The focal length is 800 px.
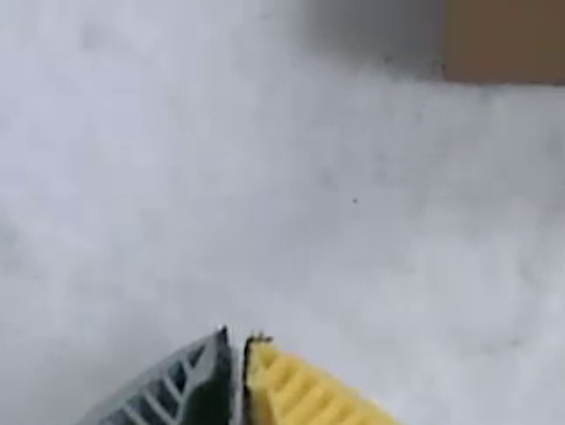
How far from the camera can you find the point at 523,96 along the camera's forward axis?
0.175m

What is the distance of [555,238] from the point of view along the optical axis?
0.161 metres

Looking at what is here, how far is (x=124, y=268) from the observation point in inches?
7.16

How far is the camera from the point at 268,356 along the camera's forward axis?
127mm

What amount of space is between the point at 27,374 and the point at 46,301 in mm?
17

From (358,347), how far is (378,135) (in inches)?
1.92

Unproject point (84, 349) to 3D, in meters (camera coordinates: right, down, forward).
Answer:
(-0.044, 0.030, 0.176)

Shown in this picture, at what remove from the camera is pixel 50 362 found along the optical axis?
177 millimetres

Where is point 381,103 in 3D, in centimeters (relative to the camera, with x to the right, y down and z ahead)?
(2.3, -2.5, 18.3)

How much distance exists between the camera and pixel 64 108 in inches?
8.02

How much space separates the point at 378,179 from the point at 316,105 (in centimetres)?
2.5

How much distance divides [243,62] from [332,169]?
38 millimetres

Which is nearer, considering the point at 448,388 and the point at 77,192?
the point at 448,388

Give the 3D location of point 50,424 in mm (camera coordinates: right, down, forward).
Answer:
(-50, 46, 171)

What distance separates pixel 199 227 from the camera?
18.2 centimetres

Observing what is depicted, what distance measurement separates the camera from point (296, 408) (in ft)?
0.375

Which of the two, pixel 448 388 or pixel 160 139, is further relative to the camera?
pixel 160 139

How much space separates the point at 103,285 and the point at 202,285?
0.024 m

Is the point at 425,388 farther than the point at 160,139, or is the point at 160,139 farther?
the point at 160,139

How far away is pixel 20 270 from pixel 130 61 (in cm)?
5.9

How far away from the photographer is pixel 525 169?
169 mm
